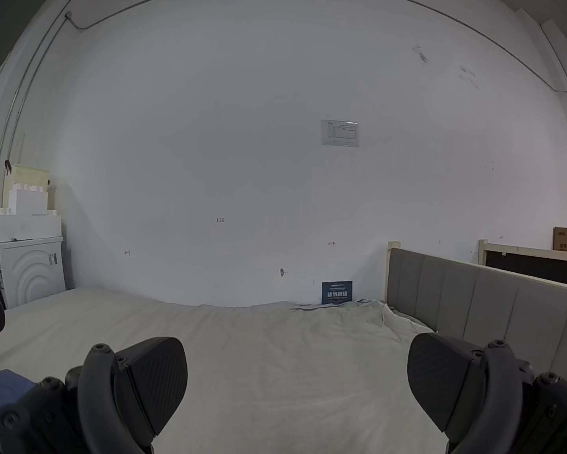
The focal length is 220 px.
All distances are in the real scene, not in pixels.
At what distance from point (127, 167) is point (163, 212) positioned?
42.1 centimetres

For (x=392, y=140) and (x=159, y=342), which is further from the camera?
(x=392, y=140)

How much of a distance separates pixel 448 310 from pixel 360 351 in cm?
32.9

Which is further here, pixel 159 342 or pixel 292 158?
pixel 292 158

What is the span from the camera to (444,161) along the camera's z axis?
120.0cm

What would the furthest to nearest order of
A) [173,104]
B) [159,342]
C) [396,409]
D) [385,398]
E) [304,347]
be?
[173,104] > [304,347] > [385,398] > [396,409] > [159,342]

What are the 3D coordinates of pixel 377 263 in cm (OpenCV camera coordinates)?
(53.8, 21.1, 120.9)

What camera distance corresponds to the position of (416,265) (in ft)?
2.736

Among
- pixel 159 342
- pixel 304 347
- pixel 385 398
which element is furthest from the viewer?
pixel 304 347

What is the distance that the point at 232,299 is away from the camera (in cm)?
120.1

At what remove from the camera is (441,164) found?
1.201 m

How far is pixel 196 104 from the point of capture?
118.9 centimetres

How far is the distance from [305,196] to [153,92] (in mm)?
1247

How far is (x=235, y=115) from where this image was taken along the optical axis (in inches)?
46.97

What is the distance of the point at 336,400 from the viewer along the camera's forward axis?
0.427 meters

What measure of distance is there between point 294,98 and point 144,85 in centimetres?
107.7

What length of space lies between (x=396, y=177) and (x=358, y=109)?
47.6 centimetres

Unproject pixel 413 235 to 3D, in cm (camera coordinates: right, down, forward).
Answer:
(78.5, 5.2, 120.9)

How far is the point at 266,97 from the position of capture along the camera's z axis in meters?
1.191

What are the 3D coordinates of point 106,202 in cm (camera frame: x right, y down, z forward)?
(-117.9, -16.4, 119.6)

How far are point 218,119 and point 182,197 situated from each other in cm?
49.7

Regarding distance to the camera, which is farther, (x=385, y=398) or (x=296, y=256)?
(x=296, y=256)

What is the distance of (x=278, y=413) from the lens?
39.9 centimetres
